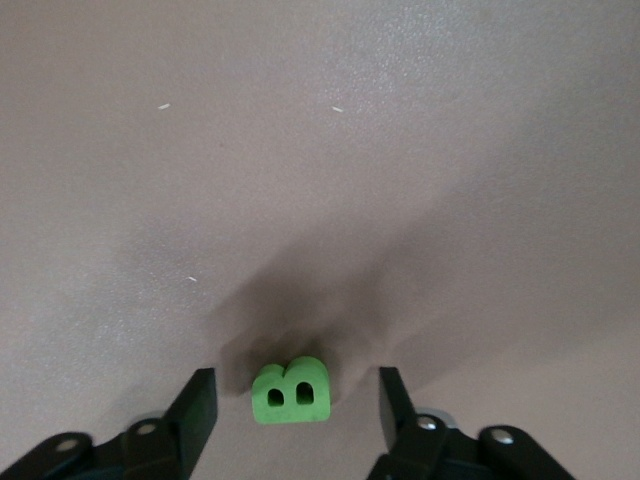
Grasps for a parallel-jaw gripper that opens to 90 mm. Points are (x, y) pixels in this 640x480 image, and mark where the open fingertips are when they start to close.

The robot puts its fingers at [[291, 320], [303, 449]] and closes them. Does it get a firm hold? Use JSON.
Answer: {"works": true}

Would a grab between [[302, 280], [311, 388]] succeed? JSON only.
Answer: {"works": false, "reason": "finger_hits_object"}

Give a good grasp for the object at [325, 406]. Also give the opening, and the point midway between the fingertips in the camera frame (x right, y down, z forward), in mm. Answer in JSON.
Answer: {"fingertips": [[287, 333], [293, 437]], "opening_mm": 47, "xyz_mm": [-13, 60, 160]}

